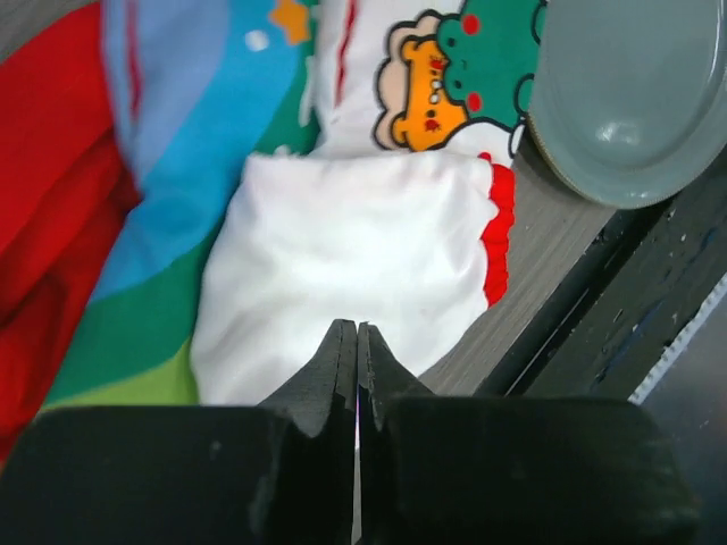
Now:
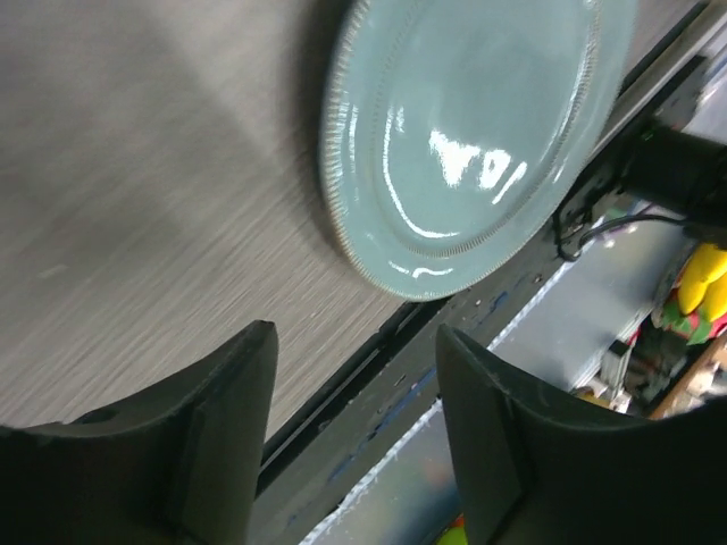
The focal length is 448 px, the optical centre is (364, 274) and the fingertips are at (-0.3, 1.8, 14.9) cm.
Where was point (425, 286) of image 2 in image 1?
[622, 196]
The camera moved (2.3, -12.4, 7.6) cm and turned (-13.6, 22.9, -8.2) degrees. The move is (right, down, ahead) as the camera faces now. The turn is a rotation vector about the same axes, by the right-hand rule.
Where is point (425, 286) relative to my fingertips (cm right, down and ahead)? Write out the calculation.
Match in image 1: (622, 196)
Lens distortion: small
Corrected for the turn = (622, 196) rotated by (13.6, -22.9, 8.2) degrees = (442, 121)
Parallax in y = 121 - 286 = -165 px
Pixels from centre = 121 - 274 = -153 px
Depth = (focal length × move down - pixels from centre × move ahead) / parallax = (448 × (-12.4) - (-153) × 7.6) / (-165) = (-5555.2 - (-1162.8)) / (-165) = -4392.4 / (-165) = 26.6 cm
Right of the camera = (x - centre x) × depth / focal length = (425 - 364) × 26.6 / 448 = 3.6 cm
Down from the camera = (y - centre y) × depth / focal length = (286 - 274) × 26.6 / 448 = 0.7 cm
Offset = (right, down, depth) - fingertips = (3.6, 0.7, 26.6) - (-0.3, 1.8, 14.9) = (3.9, -1.1, 11.7) cm
Between the fingers? no
